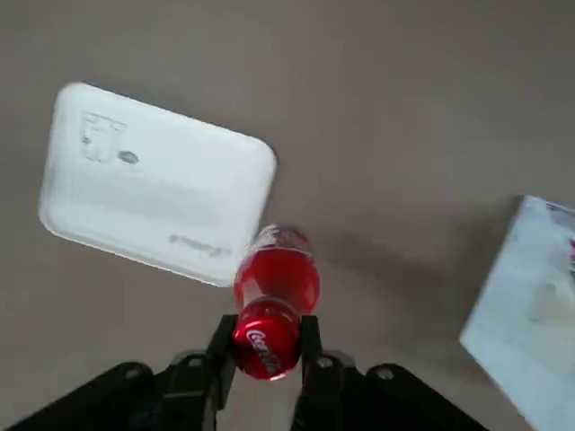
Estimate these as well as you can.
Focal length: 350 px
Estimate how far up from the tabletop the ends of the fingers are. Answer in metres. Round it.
0.35 m

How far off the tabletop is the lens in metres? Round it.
0.49 m

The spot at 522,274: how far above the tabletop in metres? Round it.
0.06 m

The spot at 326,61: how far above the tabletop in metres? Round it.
0.00 m

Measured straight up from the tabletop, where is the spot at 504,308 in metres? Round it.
0.06 m

